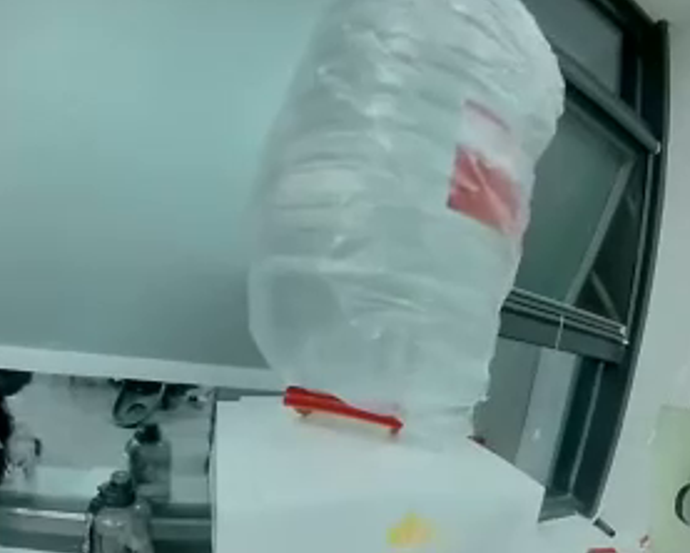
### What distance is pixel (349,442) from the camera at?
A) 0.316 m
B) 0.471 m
A

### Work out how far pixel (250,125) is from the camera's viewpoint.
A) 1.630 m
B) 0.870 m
B

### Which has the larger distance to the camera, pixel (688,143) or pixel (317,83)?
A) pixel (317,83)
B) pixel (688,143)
B

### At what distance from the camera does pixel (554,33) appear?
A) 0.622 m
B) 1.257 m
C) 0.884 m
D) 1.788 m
B

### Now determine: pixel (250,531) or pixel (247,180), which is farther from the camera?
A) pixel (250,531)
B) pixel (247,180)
B

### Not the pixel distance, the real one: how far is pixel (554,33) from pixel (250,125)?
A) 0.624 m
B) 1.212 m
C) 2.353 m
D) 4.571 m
B

